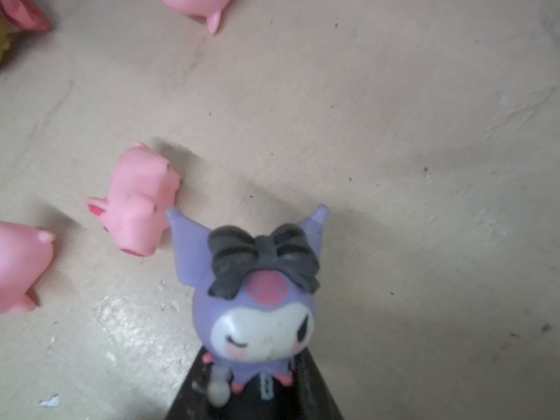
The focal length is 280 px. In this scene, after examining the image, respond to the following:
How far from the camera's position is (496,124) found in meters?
0.147

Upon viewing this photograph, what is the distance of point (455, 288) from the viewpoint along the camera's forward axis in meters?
0.133

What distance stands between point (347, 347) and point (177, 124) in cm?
13.3

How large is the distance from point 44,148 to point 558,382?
265 millimetres

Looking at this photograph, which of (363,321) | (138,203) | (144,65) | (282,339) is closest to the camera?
(282,339)

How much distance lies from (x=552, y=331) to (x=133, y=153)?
193mm

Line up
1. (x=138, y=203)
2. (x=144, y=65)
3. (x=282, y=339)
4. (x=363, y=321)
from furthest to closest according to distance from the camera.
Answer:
1. (x=144, y=65)
2. (x=363, y=321)
3. (x=138, y=203)
4. (x=282, y=339)

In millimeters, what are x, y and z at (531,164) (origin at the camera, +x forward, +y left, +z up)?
(144, -117, 20)

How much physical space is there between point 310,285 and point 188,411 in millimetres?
41

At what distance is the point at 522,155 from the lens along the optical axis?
0.474ft

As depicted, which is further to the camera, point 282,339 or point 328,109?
point 328,109

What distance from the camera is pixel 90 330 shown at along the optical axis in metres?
0.128

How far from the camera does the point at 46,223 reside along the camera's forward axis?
13.7 centimetres

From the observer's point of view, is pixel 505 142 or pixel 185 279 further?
pixel 505 142

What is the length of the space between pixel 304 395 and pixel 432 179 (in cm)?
11.2

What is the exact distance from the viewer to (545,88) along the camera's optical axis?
15.1cm

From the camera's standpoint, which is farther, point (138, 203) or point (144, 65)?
point (144, 65)

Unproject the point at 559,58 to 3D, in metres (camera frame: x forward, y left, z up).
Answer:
(0.154, -0.138, 0.071)

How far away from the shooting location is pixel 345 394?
0.125 metres

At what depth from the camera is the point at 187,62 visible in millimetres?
154

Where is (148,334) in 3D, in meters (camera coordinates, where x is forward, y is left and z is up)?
(0.128, 0.063, -0.055)

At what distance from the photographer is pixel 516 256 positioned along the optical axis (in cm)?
13.6

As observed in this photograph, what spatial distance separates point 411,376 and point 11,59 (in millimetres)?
270
